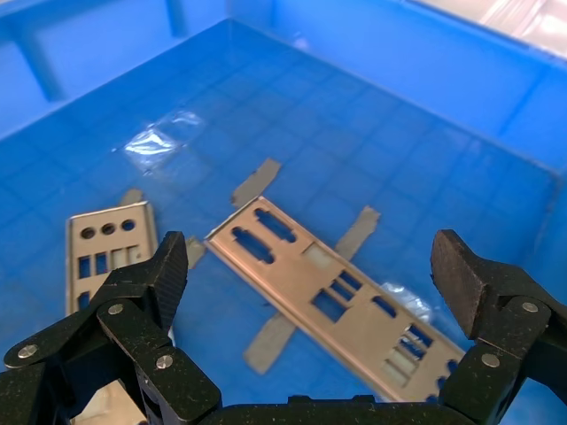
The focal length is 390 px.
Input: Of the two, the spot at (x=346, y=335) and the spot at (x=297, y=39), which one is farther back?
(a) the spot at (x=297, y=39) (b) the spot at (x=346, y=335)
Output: a
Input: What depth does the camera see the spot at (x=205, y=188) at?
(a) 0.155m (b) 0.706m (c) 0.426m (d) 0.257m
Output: d
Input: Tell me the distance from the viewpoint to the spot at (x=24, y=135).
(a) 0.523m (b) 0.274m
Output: b
